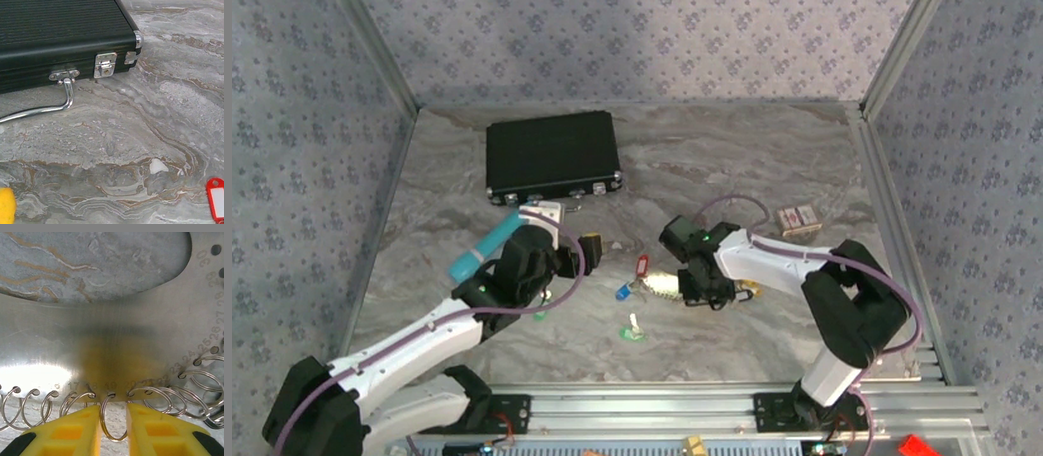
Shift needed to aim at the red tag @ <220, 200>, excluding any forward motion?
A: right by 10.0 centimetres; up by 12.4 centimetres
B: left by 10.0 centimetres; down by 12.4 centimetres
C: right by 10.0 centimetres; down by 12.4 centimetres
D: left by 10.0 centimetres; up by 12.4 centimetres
C

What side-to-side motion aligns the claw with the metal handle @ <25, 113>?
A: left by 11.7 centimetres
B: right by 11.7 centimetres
A

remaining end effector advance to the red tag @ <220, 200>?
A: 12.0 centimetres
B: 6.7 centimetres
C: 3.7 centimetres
A

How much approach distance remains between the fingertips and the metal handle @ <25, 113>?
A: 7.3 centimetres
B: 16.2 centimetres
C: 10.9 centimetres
B

